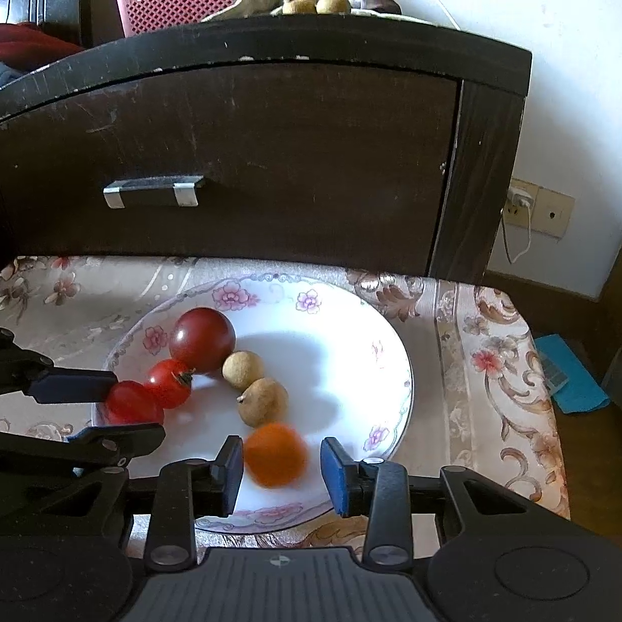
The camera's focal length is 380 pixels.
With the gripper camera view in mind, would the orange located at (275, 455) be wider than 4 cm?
No.

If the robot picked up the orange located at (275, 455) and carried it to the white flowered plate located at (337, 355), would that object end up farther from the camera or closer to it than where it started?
Farther.

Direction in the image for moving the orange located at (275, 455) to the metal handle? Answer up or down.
Up.

